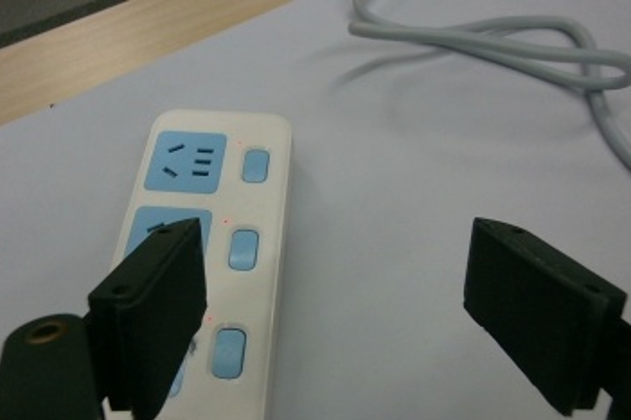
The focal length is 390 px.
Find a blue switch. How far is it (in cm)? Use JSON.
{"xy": [231, 336], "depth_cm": 15.2}
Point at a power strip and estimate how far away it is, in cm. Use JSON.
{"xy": [214, 173], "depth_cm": 18.4}
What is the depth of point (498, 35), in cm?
27.6
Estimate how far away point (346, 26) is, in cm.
27.5
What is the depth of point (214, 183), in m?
0.181
